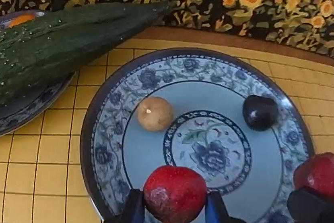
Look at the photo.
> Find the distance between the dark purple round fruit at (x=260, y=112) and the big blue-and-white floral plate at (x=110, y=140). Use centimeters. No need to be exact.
11cm
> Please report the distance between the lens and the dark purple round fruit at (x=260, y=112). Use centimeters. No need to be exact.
18cm
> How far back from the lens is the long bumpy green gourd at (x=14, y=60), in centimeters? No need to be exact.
13cm
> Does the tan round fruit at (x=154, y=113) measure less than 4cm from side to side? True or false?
True
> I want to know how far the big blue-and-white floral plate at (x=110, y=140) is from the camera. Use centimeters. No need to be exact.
16cm
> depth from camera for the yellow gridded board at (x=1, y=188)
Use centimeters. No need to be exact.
14cm
